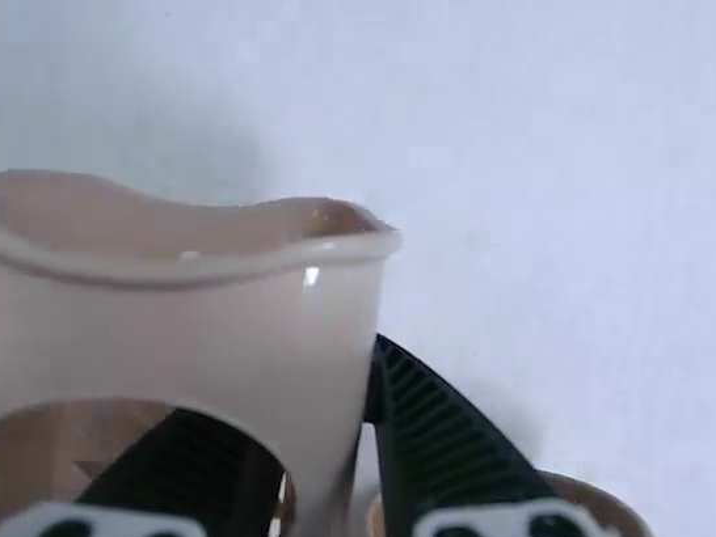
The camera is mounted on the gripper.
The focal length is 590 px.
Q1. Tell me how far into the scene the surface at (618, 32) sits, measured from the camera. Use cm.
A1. About 21.4 cm from the camera.

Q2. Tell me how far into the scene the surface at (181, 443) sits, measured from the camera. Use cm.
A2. About 11.5 cm from the camera.

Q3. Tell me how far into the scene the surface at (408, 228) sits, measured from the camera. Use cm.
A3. About 21.3 cm from the camera.

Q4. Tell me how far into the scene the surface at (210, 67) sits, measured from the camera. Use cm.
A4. About 21.2 cm from the camera.

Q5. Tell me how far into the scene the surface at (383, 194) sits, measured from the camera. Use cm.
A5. About 21.3 cm from the camera.

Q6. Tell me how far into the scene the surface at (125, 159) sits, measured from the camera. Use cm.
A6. About 21.2 cm from the camera.

